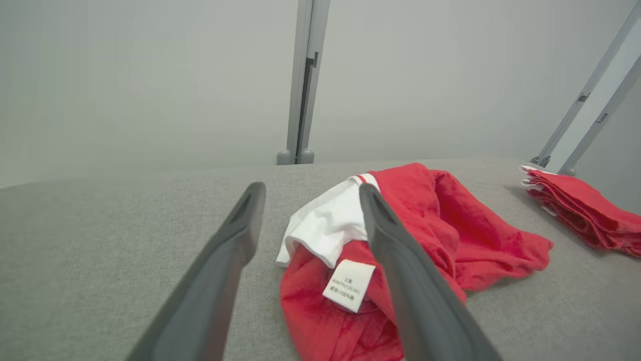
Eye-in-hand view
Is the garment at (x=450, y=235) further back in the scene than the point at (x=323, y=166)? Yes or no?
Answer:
No.
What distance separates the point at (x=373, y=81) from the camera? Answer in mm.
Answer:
Roughly 652 millimetres.
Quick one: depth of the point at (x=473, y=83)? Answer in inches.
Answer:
Roughly 28.8 inches.
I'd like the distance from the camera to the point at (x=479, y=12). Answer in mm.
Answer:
Roughly 615 millimetres.
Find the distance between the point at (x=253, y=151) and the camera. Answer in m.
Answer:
Roughly 0.671 metres.
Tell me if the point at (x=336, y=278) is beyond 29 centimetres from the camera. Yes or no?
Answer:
No.
